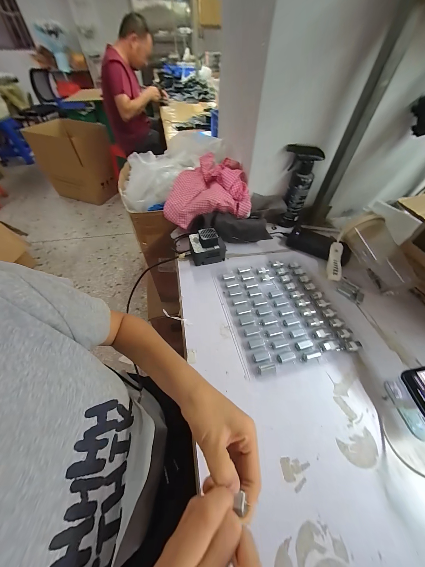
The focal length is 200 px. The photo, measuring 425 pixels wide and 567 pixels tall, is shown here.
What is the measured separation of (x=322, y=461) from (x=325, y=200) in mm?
581

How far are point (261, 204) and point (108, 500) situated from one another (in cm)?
62.7

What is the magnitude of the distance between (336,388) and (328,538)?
16.9cm

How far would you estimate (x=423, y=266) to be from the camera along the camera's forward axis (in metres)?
0.419

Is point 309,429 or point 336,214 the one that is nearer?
point 309,429

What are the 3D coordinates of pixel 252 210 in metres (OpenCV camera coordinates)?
(0.119, -0.218, 0.587)

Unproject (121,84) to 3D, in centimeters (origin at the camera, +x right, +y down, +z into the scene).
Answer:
(-65.0, -142.1, 141.5)

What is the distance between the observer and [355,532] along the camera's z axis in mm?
227

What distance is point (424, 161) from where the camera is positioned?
0.549m

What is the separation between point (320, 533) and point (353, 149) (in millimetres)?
665

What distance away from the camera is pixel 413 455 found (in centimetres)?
27.0

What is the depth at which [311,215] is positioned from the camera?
595mm

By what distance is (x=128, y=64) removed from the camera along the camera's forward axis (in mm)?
1478

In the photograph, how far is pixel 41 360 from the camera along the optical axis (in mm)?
185

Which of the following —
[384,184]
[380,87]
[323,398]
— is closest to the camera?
[323,398]

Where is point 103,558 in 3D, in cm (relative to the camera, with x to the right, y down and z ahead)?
(-9.8, 24.8, 17.8)

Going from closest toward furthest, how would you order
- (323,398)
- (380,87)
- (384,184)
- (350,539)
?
(350,539)
(323,398)
(380,87)
(384,184)

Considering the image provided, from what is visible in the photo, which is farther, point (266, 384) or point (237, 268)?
point (237, 268)

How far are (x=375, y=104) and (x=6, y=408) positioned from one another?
69.7 centimetres

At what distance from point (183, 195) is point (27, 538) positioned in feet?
1.914

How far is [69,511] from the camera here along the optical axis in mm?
166

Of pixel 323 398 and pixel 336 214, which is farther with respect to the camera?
pixel 336 214

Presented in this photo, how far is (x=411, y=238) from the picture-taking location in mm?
429
